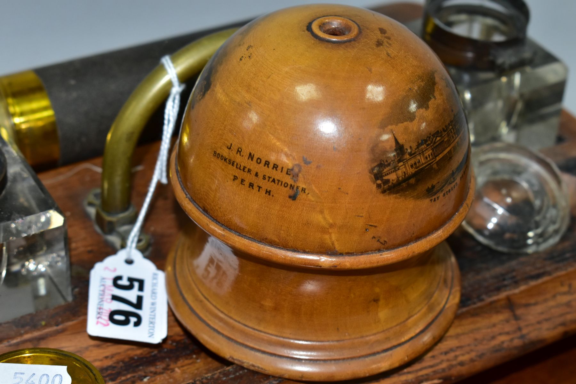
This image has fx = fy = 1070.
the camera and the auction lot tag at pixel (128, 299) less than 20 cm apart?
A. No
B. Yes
A

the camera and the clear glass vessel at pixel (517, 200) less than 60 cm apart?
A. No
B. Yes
B

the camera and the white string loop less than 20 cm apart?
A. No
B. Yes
A

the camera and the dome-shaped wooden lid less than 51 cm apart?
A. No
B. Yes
B

